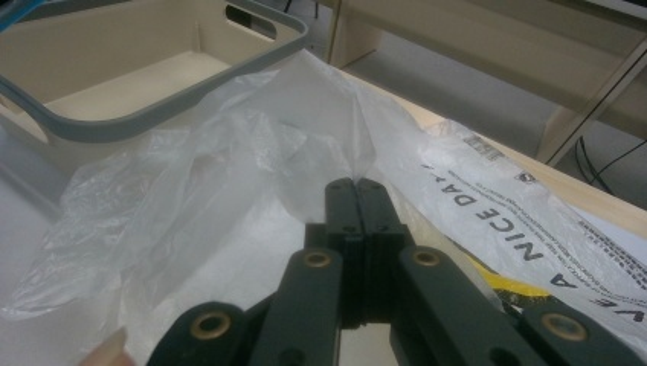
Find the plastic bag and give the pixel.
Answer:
[229, 176]

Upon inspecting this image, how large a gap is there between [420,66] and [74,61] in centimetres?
219.0

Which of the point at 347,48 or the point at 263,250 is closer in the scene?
the point at 263,250

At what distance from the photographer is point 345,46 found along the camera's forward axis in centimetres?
191.7

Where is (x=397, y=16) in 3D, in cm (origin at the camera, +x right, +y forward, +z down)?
(34.9, 154.9, -78.4)

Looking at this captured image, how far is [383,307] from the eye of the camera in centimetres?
8.0

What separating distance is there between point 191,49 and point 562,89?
1488mm

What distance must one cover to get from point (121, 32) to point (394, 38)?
241.5 cm

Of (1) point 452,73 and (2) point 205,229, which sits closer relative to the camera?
(2) point 205,229

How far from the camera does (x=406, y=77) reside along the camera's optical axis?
6.832ft

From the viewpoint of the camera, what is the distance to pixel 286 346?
0.049 m

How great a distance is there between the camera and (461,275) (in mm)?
64

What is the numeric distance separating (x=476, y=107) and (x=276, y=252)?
2017mm

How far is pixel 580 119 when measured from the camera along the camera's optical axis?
1384 mm

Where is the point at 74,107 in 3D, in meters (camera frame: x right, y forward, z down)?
(-0.260, 0.344, -0.079)

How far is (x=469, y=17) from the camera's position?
1.390 m

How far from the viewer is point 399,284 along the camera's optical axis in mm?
71

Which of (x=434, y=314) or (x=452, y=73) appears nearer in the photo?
(x=434, y=314)
